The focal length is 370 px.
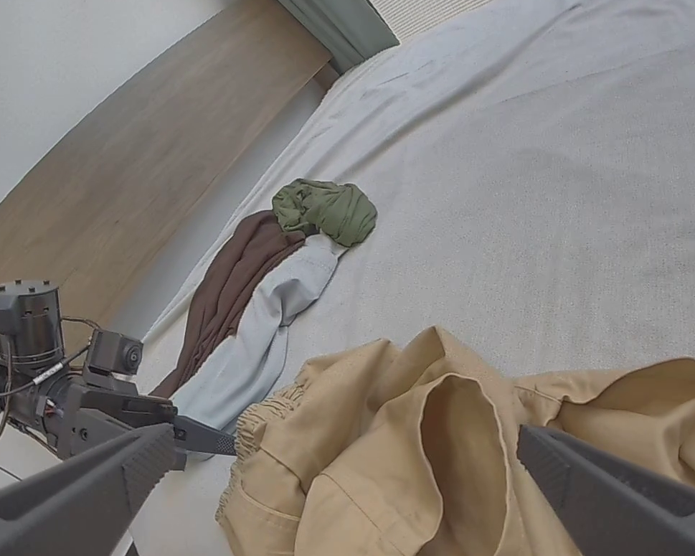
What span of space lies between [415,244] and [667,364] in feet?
0.976

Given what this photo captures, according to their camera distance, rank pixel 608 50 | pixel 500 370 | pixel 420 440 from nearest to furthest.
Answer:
pixel 420 440 → pixel 500 370 → pixel 608 50

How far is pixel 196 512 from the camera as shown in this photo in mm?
377

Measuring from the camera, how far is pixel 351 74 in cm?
120.6

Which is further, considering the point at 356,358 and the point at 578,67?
the point at 578,67

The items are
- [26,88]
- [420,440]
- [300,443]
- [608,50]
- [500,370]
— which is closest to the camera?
[420,440]

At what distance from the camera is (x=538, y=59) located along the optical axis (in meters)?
0.489

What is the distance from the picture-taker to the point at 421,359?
0.249 metres

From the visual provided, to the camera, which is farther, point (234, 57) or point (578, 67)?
point (234, 57)

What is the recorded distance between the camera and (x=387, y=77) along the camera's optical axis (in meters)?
0.935

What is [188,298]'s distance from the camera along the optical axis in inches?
31.43

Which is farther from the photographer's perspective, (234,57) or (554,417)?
(234,57)

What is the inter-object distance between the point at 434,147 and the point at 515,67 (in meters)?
0.207

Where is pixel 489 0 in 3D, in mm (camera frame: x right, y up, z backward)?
(455, 865, -941)

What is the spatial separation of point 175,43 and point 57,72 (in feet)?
1.186

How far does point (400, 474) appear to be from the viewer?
196 millimetres

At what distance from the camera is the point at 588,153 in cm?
32.6

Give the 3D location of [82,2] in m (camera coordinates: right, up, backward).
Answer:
(-0.808, 0.812, -0.786)

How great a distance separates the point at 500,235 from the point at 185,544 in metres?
0.479

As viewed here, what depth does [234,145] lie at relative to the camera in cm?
104.9

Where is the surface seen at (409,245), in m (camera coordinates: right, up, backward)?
(0.073, 0.038, -0.436)

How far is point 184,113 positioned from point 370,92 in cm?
53.8

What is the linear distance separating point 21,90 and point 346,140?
35.10 inches
